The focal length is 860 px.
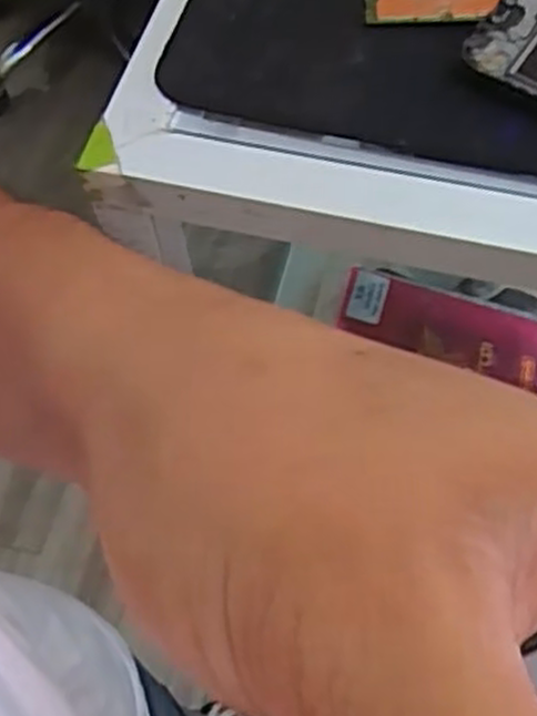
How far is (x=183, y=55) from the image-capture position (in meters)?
0.363

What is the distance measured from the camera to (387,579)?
10.0 centimetres

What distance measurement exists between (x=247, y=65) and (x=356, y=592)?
302 millimetres

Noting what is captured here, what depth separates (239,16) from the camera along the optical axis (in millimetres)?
374

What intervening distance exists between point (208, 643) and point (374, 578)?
24 millimetres

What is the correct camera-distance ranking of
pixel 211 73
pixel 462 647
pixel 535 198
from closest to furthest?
1. pixel 462 647
2. pixel 535 198
3. pixel 211 73

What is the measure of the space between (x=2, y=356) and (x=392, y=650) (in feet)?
0.403

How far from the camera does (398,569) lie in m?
0.101

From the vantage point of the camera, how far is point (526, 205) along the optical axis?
1.065 ft

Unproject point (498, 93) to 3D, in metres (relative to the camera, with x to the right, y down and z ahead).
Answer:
(0.091, -0.105, 0.332)

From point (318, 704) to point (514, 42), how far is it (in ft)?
1.024

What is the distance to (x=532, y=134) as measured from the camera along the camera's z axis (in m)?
0.329

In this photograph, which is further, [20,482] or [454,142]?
[20,482]

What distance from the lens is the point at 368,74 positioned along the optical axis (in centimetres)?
35.4

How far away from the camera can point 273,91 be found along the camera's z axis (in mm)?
355

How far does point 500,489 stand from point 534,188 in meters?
0.240

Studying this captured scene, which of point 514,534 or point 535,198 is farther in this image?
point 535,198

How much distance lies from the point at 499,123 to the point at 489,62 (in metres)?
0.028

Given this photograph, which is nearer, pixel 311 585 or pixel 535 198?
pixel 311 585

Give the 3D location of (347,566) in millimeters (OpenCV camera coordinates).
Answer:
(9, 24, 102)

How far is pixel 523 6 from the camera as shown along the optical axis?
35.1 centimetres

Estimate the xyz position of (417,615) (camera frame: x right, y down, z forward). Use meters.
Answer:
(0.016, 0.028, 0.097)

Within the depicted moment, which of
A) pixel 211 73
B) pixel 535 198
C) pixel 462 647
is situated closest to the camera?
pixel 462 647
